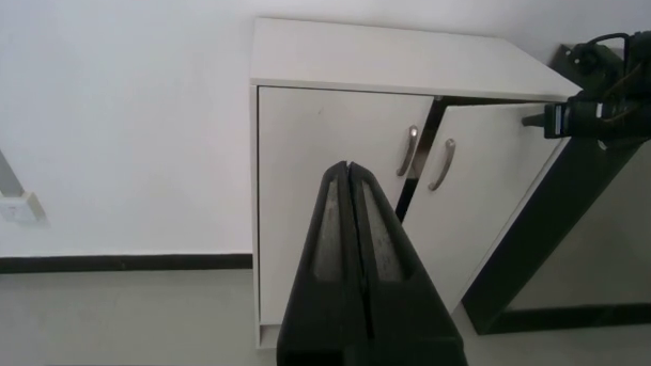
Question: How far does the camera sit from the surface at (361, 142)? Give it in inches. Tell me briefly.
Answer: The camera depth at the surface at (361, 142) is 21.3 inches.

Question: Estimate the distance from the camera to the surface at (177, 333). Give it in inches. Use a full sentence.
Answer: Judging by eye, the surface at (177, 333) is 38.5 inches from the camera.

Question: which one closer to camera, the surface at (26, 266) or the surface at (288, 150)? Use a full sentence.
Answer: Between the surface at (26, 266) and the surface at (288, 150), the one that comes first in depth is the surface at (288, 150).

